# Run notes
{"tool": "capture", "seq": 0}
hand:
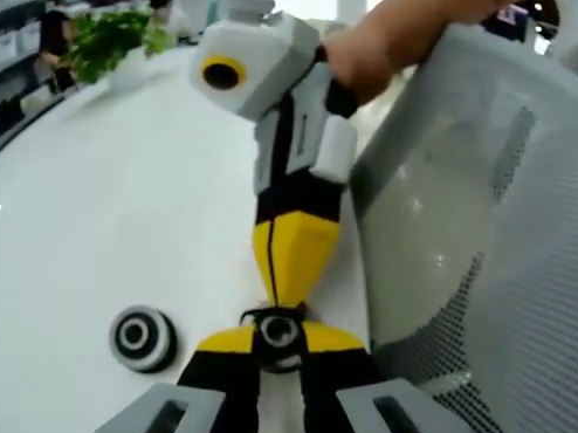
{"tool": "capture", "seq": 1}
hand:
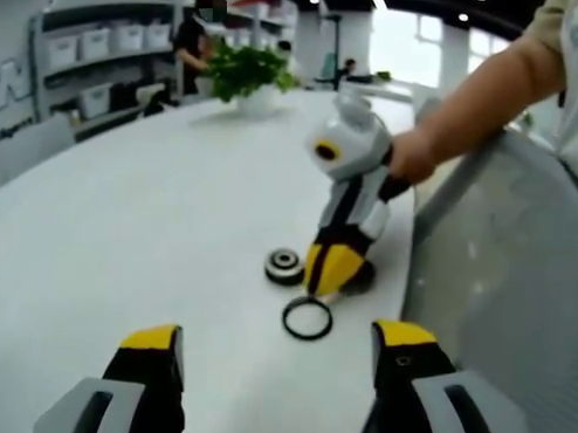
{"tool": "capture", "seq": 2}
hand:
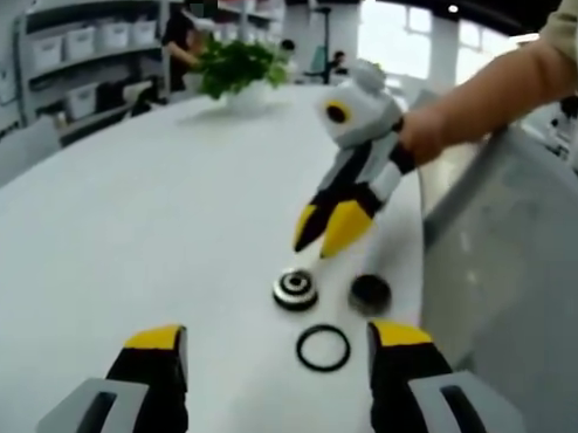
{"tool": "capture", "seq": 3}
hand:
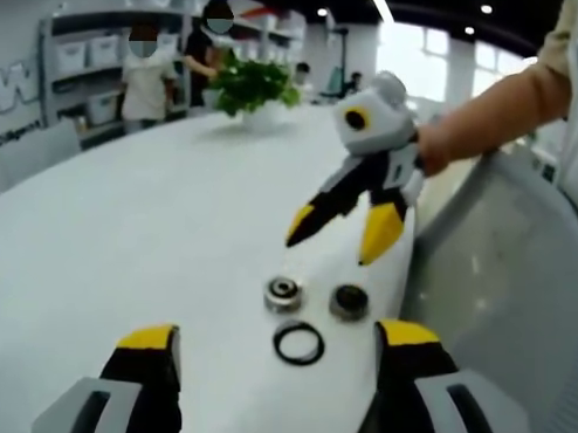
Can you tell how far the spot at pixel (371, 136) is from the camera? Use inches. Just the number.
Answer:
9.0
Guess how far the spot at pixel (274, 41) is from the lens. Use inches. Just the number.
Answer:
124.1
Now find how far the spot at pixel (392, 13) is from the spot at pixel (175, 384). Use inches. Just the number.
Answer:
216.8
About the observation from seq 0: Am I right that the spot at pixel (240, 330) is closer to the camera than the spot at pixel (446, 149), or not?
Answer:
yes
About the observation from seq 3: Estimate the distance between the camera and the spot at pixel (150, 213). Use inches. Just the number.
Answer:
15.7
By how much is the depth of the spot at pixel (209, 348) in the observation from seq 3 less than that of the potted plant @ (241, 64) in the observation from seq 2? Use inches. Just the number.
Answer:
19.5
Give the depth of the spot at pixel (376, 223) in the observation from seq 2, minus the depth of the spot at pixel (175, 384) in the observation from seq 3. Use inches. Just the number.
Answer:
10.2
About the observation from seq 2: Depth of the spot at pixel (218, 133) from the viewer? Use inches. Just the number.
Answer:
25.7
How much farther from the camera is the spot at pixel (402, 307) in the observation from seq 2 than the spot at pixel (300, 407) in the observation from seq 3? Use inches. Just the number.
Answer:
2.5
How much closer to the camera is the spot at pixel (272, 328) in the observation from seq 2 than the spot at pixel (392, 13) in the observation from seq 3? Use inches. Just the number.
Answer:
121.2
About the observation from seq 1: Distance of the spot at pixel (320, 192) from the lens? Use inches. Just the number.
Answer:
16.2
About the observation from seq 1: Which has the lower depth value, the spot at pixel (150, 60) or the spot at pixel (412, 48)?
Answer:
spot at pixel (150, 60)
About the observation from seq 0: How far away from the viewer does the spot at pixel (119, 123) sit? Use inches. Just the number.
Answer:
14.8
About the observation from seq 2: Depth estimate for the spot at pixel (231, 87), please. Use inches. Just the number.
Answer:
29.5
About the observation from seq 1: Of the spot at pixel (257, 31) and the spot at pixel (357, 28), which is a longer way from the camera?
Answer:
spot at pixel (357, 28)
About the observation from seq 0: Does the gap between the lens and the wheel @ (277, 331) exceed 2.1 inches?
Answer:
yes
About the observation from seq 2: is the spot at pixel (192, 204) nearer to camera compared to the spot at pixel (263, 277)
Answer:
no
